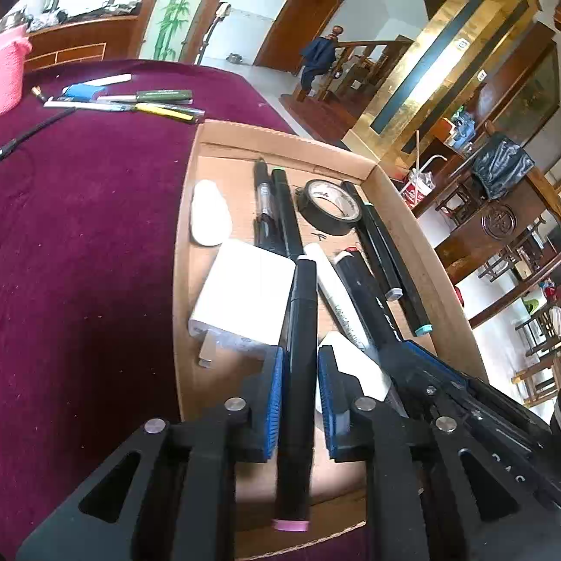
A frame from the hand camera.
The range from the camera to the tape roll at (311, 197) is 21.8 centimetres.
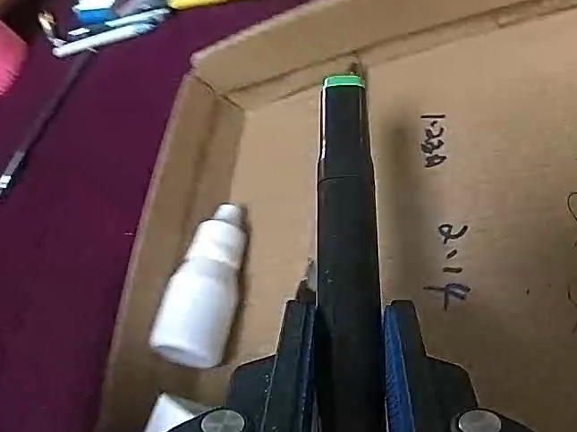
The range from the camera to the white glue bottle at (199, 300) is 19.0 centimetres.
